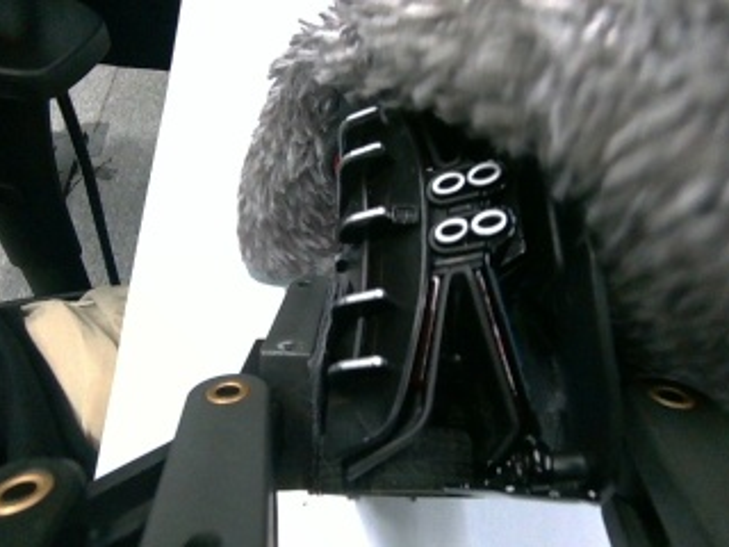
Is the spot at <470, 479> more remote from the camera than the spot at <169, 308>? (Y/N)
N
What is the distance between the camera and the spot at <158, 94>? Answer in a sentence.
I'd estimate 146.3 cm.
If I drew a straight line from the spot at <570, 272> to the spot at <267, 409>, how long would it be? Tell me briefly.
Straight line: 4.7 cm.
